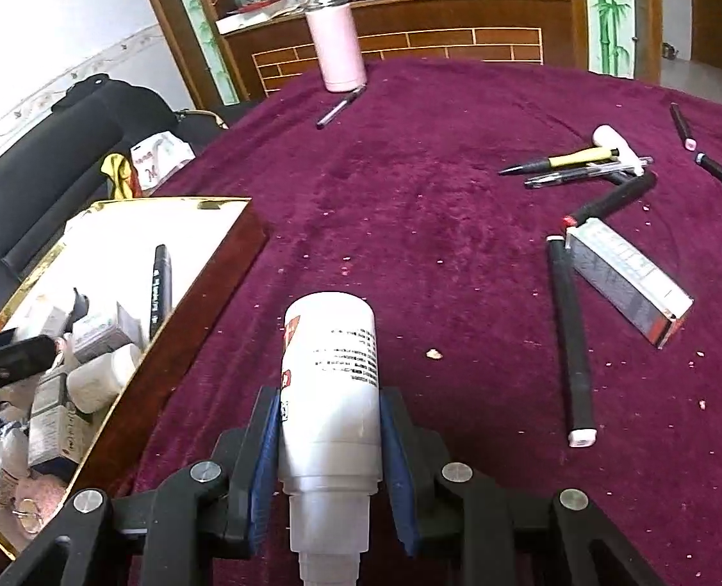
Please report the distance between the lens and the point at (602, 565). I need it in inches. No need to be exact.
2
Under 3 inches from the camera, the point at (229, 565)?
No
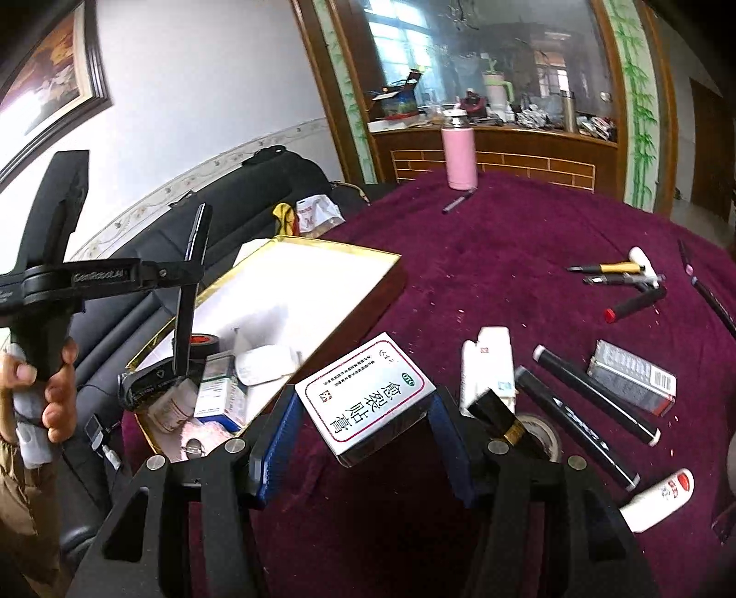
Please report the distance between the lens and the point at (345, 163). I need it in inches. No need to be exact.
60
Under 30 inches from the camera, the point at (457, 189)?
Yes
